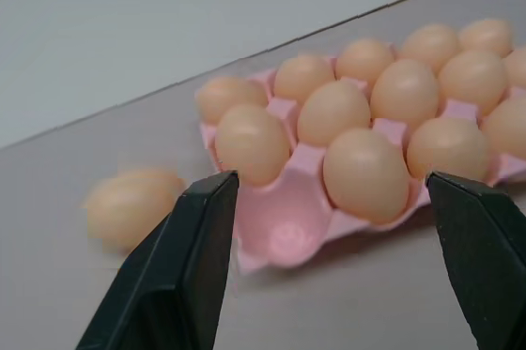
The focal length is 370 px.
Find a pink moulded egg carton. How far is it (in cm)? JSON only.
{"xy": [278, 235], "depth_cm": 17.5}
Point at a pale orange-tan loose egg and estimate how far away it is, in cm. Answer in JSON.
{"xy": [132, 205], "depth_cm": 16.7}
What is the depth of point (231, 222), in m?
0.091
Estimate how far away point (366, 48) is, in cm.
22.7
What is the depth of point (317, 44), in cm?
32.0
